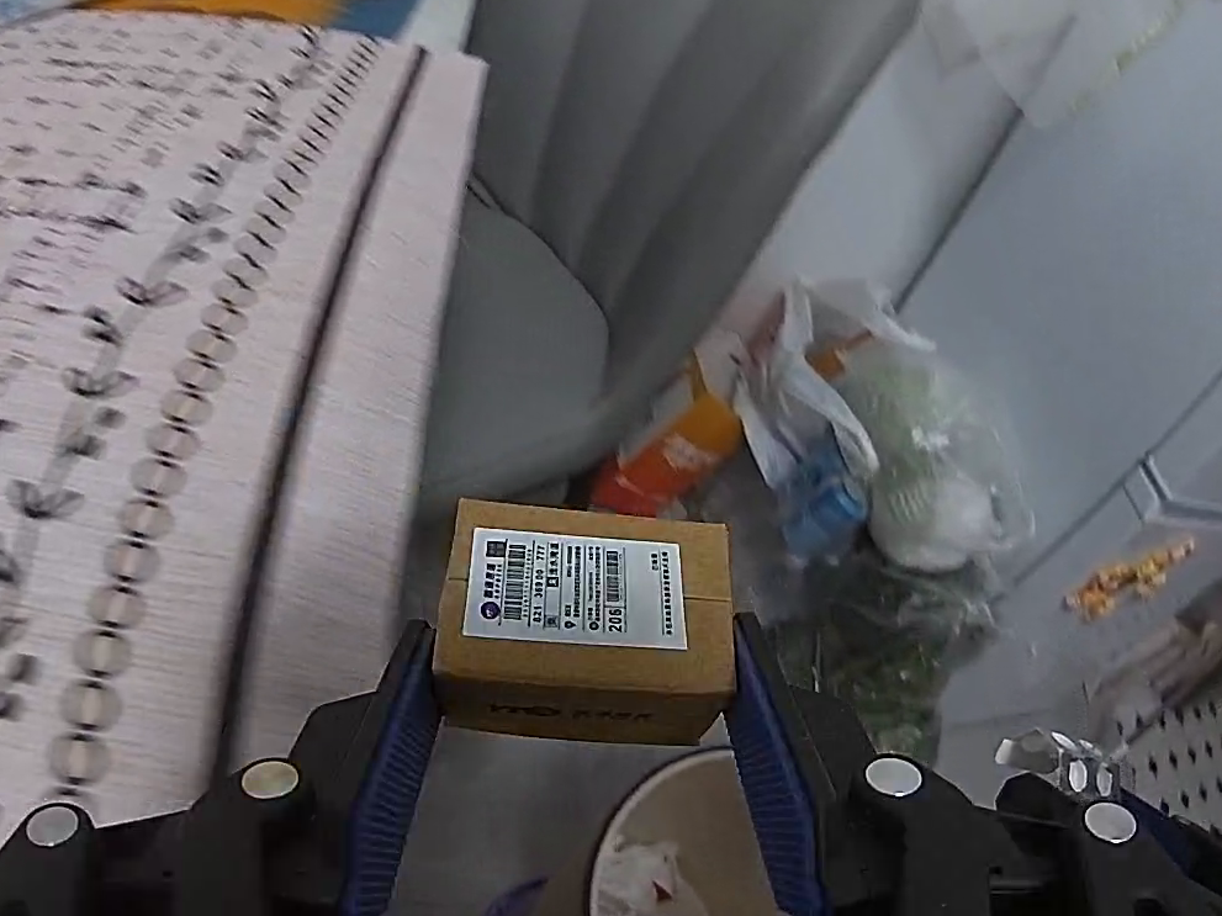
object width the small cardboard box at 580,626: 4.4 cm
distance camera to the small cardboard box at 580,626: 11.1 cm
